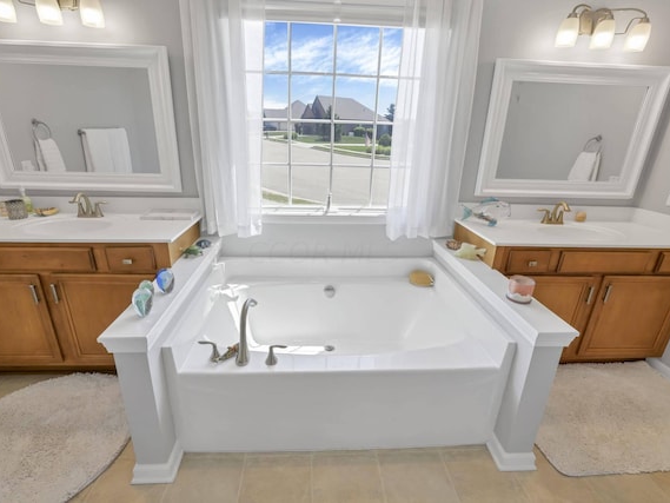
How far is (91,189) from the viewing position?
2.05 m

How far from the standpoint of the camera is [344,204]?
233 centimetres

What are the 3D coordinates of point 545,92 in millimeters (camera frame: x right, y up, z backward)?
(1297, 982, -2121)

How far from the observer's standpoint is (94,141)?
1.99m

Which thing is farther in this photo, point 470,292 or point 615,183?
point 615,183

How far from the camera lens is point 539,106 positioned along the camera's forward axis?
7.05 ft

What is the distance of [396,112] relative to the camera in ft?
6.41

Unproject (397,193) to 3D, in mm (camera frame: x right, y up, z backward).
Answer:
(383, 358, -2097)

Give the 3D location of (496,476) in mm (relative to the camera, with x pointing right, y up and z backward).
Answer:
(696, -976, -1480)

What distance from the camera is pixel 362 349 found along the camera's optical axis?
213 cm

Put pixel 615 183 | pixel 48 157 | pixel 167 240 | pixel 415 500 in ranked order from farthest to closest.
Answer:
1. pixel 615 183
2. pixel 48 157
3. pixel 167 240
4. pixel 415 500

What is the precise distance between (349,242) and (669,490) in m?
1.89

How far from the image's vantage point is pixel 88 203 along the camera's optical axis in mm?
2001

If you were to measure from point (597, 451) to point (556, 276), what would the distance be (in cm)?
87

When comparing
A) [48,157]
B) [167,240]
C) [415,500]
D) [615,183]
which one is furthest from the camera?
[615,183]

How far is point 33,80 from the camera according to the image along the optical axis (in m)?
1.85

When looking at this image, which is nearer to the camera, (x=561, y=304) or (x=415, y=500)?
(x=415, y=500)

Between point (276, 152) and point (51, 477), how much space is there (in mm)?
1964

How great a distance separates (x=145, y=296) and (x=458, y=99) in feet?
6.38

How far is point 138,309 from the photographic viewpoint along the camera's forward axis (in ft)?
4.22

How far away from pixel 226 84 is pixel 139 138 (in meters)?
0.66

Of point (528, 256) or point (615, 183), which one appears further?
point (615, 183)

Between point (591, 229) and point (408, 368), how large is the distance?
1.73 m
